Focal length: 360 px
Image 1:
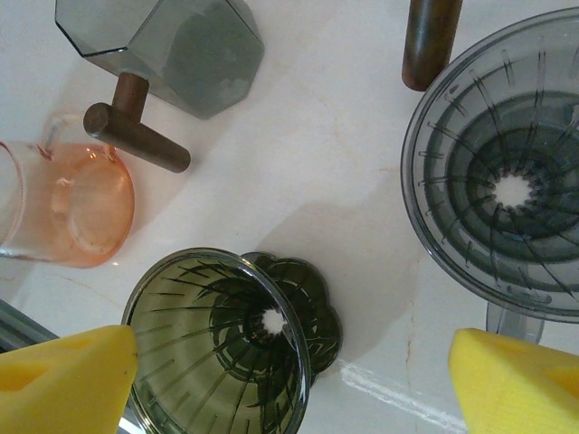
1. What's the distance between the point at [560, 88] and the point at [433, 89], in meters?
About 0.057 meters apart.
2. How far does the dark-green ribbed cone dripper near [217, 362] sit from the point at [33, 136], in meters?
I get 0.298 meters.
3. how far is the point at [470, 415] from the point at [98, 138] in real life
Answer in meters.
I get 0.199 meters.
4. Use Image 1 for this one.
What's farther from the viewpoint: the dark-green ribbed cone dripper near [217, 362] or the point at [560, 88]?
The dark-green ribbed cone dripper near [217, 362].
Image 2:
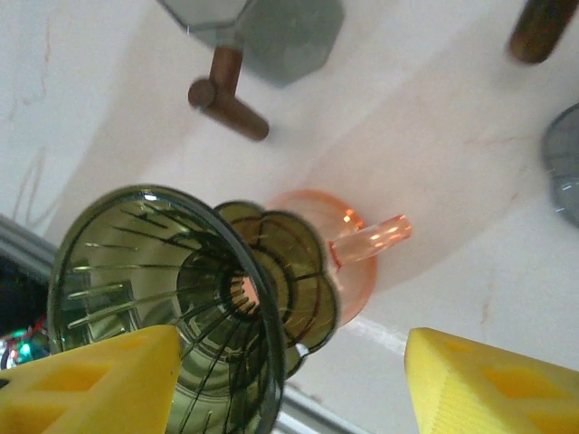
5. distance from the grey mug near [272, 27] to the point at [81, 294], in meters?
Best guess: 0.168 meters.
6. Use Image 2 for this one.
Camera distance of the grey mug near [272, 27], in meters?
0.200 meters, roughly.
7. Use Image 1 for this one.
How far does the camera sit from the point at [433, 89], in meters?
About 0.125 meters from the camera.
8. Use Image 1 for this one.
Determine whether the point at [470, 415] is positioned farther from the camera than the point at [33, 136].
no
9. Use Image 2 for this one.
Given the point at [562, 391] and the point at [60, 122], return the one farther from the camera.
the point at [60, 122]
